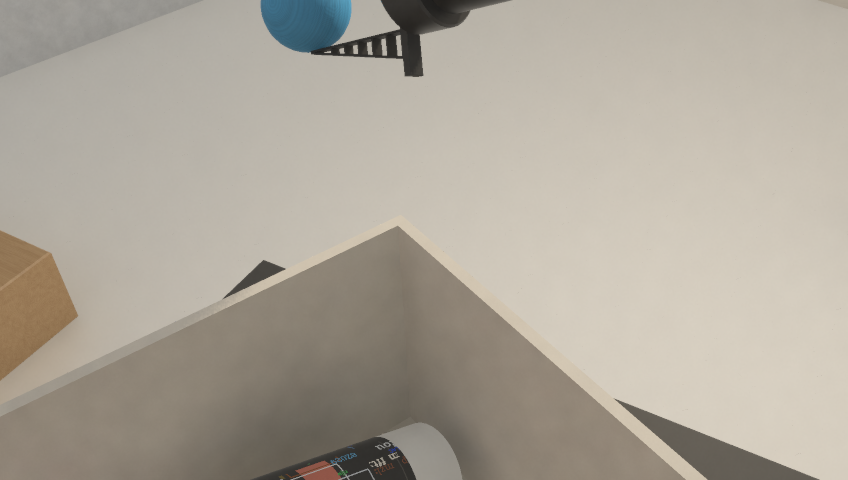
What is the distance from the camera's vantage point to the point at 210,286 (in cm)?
207.1

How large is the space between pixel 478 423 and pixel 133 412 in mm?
241

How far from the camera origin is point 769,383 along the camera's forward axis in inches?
70.37

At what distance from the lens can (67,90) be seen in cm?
283.3

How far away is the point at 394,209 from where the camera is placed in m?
2.284

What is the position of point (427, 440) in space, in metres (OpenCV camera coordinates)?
(0.003, 0.148, 0.611)

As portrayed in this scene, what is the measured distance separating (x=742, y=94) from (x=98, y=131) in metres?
2.069

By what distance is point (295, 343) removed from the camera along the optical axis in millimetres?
583

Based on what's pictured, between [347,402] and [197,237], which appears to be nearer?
[347,402]

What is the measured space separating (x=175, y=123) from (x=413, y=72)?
2255 millimetres

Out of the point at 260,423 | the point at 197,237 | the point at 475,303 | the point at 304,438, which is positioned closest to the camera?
the point at 475,303

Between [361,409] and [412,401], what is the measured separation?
0.051 meters

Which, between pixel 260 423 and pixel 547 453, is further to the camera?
pixel 260 423

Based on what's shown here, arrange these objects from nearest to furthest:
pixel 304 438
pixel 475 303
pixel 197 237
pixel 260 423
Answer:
1. pixel 475 303
2. pixel 260 423
3. pixel 304 438
4. pixel 197 237

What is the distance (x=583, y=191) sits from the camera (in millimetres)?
2320

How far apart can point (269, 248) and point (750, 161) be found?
1.394 metres

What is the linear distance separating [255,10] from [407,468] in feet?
9.702

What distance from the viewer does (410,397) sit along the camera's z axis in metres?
0.704

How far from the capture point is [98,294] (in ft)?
6.762

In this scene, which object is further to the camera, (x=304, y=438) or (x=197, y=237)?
(x=197, y=237)

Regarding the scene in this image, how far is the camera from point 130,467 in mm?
549

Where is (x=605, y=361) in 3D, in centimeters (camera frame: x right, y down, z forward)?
(40.5, 27.1, 184.8)

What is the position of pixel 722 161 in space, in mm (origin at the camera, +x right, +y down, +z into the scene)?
(867, -228, 2408)
